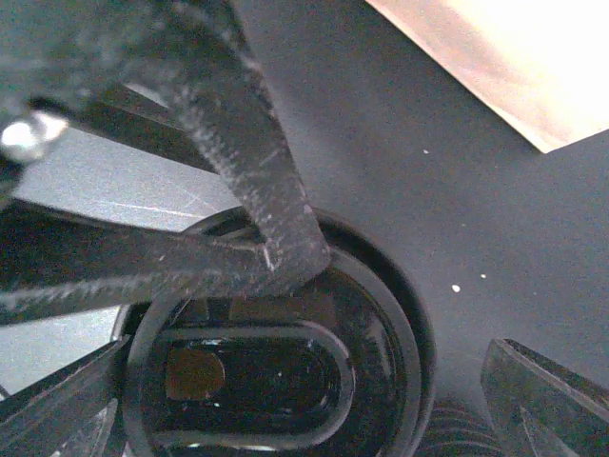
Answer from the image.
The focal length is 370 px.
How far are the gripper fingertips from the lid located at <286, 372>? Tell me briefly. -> The fingertips are 7 mm from the lid located at <286, 372>.
